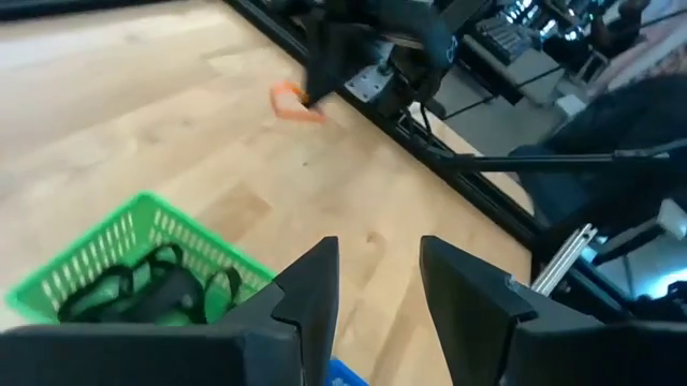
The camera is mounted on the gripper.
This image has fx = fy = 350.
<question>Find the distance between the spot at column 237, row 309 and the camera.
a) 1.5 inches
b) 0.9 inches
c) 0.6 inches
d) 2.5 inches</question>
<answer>d</answer>
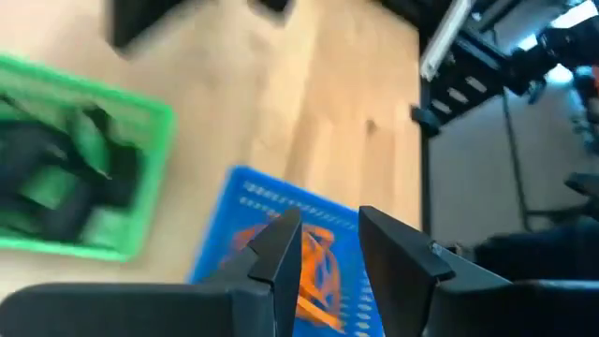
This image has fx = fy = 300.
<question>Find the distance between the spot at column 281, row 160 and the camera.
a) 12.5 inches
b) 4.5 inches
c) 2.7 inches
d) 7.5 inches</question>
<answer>a</answer>
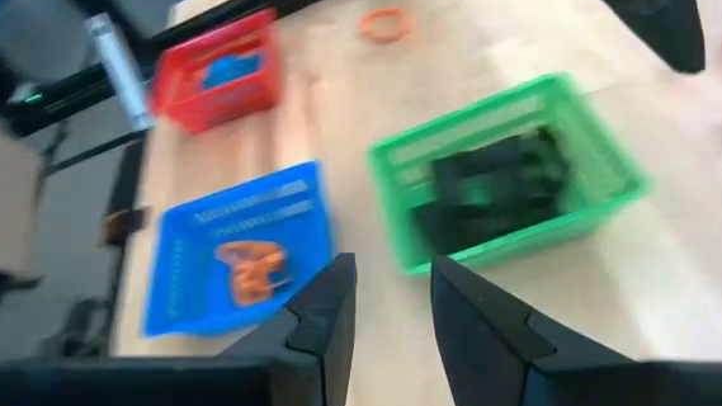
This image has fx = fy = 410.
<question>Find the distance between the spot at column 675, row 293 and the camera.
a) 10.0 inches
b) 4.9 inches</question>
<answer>a</answer>
